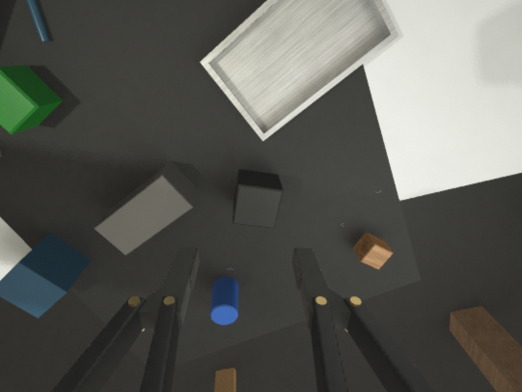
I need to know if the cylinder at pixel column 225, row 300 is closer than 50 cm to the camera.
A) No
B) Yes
B
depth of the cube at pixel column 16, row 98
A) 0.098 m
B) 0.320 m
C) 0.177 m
C
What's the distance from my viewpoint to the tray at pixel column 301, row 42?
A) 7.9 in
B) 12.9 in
A
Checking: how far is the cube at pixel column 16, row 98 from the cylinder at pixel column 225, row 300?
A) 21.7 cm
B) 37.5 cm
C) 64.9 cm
A
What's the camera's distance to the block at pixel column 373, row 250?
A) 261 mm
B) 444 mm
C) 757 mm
A
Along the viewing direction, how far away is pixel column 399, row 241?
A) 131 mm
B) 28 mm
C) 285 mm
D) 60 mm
C
